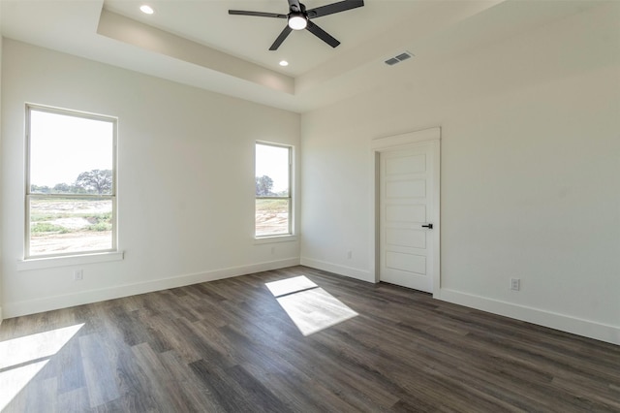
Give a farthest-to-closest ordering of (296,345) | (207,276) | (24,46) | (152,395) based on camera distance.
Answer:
(207,276) > (24,46) > (296,345) > (152,395)

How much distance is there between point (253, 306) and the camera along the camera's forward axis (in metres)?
3.69

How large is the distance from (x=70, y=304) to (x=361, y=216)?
4253mm

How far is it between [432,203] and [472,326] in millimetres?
1657

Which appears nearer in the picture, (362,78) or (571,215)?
(571,215)

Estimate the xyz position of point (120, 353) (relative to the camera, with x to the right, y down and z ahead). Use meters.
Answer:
(-1.65, 1.28, 2.55)

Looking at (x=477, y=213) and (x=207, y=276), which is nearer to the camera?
(x=477, y=213)

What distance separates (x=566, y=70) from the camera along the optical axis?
2.99m

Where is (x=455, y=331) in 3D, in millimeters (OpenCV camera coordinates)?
(1499, 1280, 3014)

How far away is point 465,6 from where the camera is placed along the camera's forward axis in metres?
2.95

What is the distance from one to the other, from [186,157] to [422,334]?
4.07 meters

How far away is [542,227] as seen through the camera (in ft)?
10.3

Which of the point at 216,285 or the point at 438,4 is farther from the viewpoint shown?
the point at 216,285

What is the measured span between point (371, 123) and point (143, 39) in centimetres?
334

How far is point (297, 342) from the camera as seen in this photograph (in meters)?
2.77

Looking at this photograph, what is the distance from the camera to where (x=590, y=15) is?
2834 millimetres

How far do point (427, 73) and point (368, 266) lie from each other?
303 centimetres

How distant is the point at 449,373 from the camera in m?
2.26

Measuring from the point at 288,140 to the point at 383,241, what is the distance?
277 centimetres

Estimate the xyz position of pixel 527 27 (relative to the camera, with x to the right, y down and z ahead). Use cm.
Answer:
(232, -191, 313)

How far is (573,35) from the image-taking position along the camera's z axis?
2.94 meters

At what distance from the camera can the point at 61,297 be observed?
3.62 meters

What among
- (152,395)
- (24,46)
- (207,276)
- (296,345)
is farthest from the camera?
(207,276)
